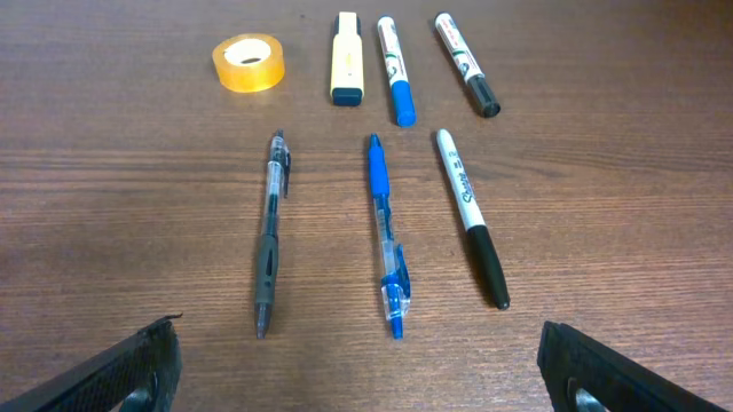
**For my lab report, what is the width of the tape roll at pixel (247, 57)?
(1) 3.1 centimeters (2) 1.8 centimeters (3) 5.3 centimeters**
3

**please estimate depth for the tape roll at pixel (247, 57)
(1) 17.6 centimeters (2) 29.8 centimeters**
2

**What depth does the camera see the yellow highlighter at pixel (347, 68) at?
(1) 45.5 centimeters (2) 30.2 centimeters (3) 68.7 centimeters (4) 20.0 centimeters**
2

